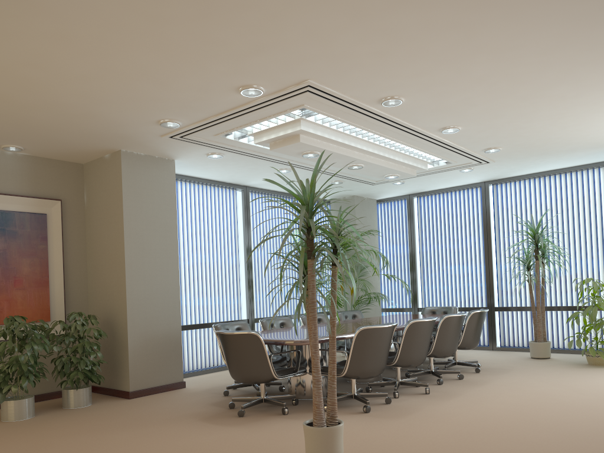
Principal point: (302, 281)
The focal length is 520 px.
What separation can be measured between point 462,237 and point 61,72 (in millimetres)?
7576

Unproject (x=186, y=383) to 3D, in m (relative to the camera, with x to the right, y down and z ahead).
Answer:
(-1.61, 1.42, 7.23)

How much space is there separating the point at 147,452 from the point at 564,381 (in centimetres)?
484

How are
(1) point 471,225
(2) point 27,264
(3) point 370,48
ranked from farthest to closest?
(1) point 471,225, (2) point 27,264, (3) point 370,48

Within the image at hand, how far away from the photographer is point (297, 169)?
781 centimetres

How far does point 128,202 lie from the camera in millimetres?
6398

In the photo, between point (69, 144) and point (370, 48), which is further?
point (69, 144)

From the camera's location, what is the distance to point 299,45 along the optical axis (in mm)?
3847

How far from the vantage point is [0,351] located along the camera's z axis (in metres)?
5.47

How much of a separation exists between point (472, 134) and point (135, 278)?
4502 mm

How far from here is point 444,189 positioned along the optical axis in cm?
987

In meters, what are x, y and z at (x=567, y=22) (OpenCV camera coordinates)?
(1.88, -1.84, 3.69)

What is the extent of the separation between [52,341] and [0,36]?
11.6ft

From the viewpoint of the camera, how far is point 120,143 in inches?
240

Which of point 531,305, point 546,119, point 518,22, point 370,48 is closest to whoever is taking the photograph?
point 518,22

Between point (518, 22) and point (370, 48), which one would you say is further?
point (370, 48)

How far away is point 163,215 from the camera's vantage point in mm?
6776

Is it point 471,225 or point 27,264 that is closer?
point 27,264

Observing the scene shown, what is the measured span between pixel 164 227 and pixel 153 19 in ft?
11.9

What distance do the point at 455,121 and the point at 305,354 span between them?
3.10 m

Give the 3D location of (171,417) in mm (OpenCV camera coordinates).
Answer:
(-1323, 1372, 5268)

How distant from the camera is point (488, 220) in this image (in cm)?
934

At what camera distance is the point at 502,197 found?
9.33 meters
